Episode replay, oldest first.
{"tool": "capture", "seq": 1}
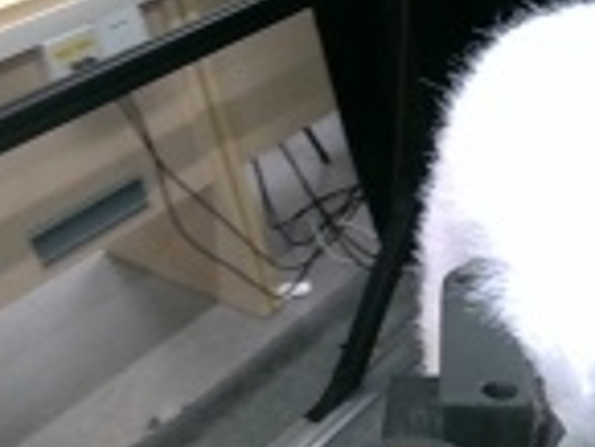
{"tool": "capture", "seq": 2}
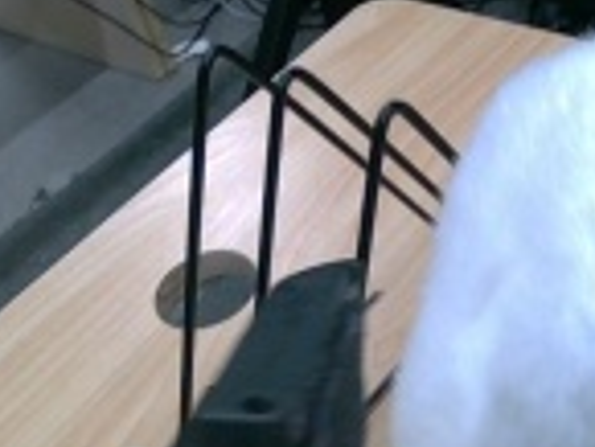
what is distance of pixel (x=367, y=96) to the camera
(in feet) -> The depth is 1.7 ft.
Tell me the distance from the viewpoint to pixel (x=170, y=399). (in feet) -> That's 1.3 ft.
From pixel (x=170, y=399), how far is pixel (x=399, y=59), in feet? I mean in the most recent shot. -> Just about 0.8 ft.
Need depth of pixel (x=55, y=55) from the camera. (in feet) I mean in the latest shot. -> Depth: 6.0 ft.
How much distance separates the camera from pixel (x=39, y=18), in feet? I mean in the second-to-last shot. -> Maybe 4.4 ft.
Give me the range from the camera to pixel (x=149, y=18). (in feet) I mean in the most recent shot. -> Depth: 5.4 ft.
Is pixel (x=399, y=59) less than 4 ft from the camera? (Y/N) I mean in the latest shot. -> Y
